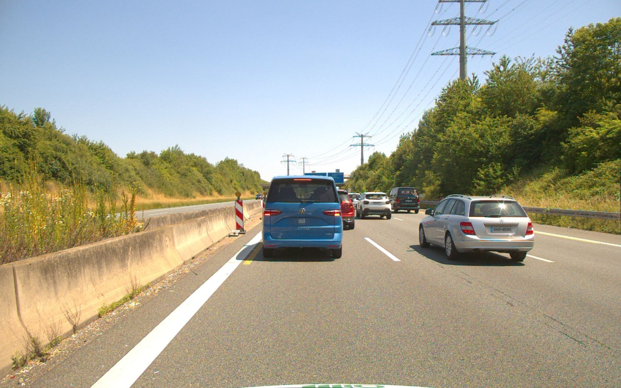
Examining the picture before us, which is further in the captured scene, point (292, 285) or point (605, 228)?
point (605, 228)

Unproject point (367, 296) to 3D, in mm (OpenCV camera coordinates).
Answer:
(771, 1487, 7742)

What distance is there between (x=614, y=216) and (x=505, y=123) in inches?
1079

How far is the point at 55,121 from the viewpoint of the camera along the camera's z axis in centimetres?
7698

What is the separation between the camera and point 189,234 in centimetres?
1218

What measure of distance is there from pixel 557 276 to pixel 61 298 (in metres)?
8.24

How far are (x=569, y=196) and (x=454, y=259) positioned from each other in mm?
21925

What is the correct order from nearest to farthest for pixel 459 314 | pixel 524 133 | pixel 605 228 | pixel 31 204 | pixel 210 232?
1. pixel 459 314
2. pixel 31 204
3. pixel 210 232
4. pixel 605 228
5. pixel 524 133

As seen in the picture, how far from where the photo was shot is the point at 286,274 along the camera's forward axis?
968 cm

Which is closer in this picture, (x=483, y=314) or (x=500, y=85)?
(x=483, y=314)

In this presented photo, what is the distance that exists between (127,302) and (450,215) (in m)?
7.96

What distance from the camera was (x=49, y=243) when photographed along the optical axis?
6.15 meters

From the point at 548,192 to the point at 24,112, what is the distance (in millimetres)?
50898

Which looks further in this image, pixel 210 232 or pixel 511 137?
pixel 511 137

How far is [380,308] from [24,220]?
4.57 metres

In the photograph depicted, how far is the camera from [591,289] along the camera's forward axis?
26.9 feet

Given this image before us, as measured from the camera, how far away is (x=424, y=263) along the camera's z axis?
11.2 m

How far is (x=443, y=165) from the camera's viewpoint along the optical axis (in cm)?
5770

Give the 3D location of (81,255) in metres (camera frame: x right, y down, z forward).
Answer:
(-2.78, 0.74, 6.20)

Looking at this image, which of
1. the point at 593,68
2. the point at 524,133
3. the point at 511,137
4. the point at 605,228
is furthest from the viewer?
the point at 511,137

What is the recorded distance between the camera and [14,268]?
189 inches

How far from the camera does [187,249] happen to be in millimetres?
11531

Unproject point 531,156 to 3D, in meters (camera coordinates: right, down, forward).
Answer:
(18.63, -2.82, 45.01)
